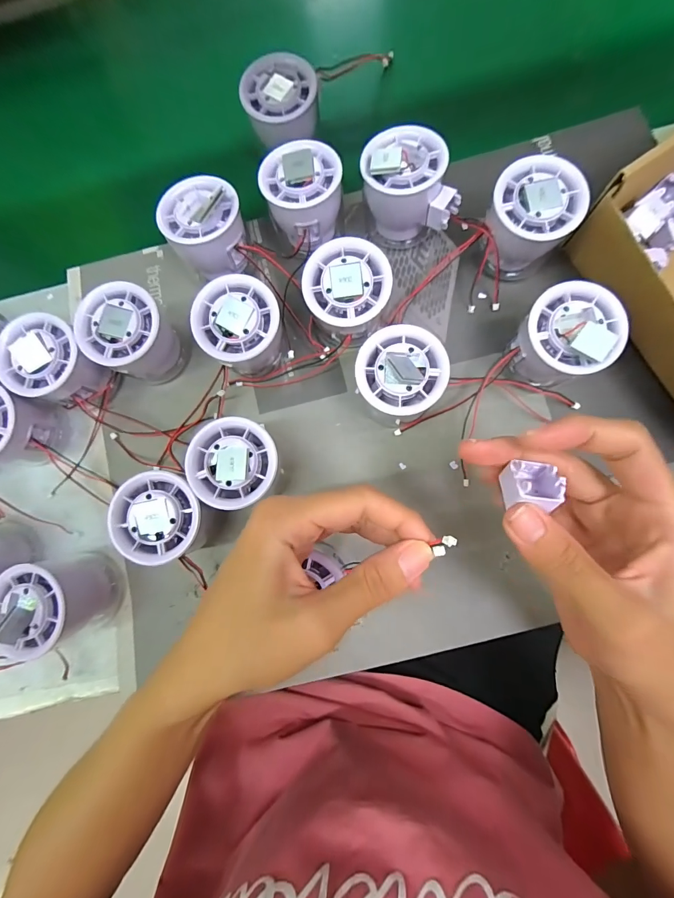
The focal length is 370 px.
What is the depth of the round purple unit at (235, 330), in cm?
27.1
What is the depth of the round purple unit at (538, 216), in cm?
26.3
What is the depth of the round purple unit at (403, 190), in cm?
27.2
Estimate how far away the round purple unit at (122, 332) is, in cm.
27.6
